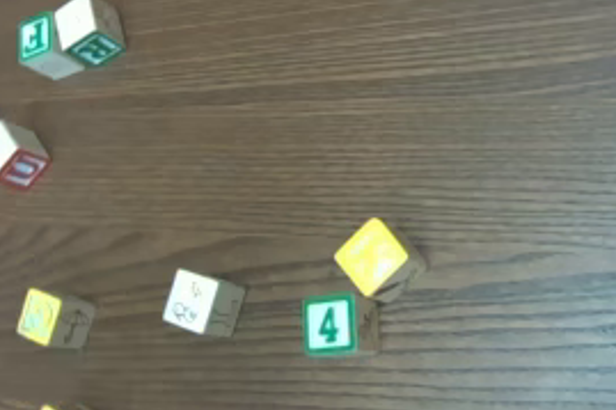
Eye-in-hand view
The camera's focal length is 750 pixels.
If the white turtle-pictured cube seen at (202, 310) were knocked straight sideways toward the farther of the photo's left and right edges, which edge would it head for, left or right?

right

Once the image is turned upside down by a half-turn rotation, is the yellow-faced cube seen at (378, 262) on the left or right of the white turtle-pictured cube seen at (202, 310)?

left

